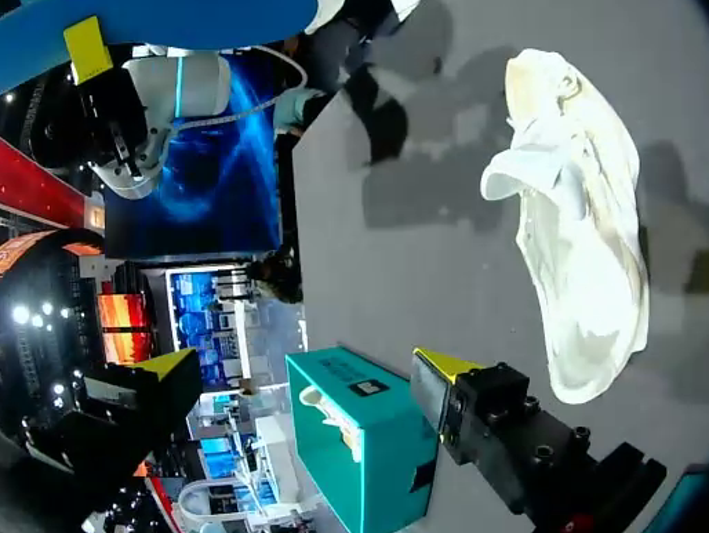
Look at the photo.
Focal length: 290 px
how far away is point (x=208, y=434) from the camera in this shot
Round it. 5.5 m
